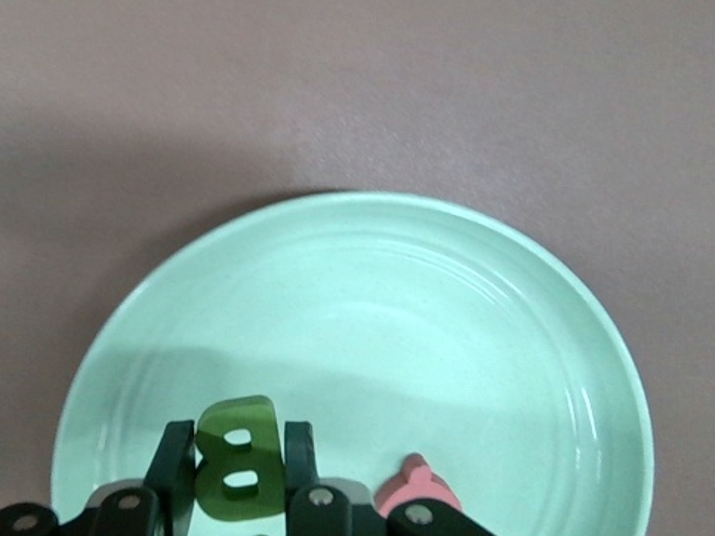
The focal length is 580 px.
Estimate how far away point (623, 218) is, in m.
0.204
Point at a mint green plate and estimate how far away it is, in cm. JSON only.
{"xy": [398, 322], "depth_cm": 20.0}
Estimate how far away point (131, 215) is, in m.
0.196
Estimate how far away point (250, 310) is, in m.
0.196
